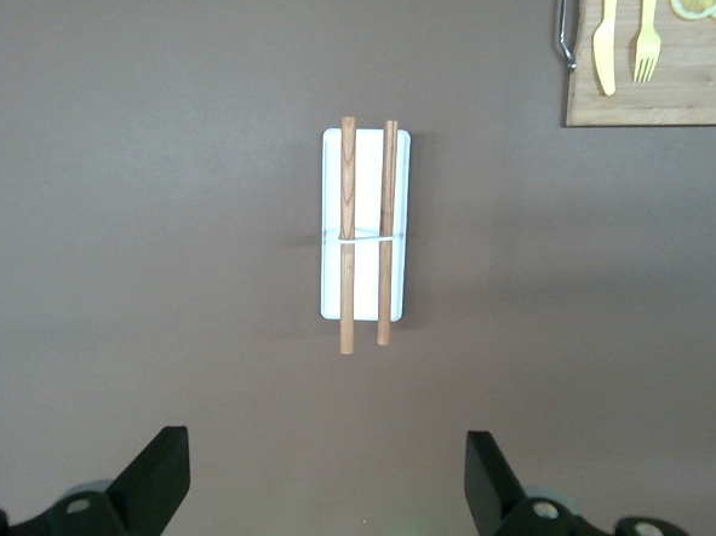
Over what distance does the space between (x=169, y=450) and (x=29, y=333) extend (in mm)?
634

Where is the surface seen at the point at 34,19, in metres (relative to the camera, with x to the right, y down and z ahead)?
(-0.382, -0.293, 0.558)

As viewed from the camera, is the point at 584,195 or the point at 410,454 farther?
the point at 410,454

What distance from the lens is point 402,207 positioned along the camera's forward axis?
0.587m

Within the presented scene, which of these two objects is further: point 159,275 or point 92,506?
point 159,275

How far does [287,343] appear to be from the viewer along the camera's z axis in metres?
0.630

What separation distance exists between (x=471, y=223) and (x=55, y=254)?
0.543 meters

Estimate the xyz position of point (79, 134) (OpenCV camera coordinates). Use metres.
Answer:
(-0.346, -0.165, 0.582)

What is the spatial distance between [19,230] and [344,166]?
1.473 ft

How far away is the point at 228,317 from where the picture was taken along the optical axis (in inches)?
24.57

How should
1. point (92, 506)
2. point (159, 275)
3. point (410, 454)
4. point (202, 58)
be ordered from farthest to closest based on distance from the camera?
point (410, 454) → point (159, 275) → point (202, 58) → point (92, 506)

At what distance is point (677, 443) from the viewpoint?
0.648m

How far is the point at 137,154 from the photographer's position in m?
0.586

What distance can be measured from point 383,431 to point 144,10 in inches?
24.12

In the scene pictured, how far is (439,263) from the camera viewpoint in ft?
1.991

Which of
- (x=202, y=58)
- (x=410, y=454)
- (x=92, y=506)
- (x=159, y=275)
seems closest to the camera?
(x=92, y=506)

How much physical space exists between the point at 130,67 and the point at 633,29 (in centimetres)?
59.0

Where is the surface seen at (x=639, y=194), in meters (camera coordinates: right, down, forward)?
(0.351, -0.092, 0.585)

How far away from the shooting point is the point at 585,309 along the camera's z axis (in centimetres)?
61.4

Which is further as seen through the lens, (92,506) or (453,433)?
(453,433)

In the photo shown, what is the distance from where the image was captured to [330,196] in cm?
57.6

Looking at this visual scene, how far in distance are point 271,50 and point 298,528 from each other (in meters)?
0.658

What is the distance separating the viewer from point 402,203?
0.586 meters
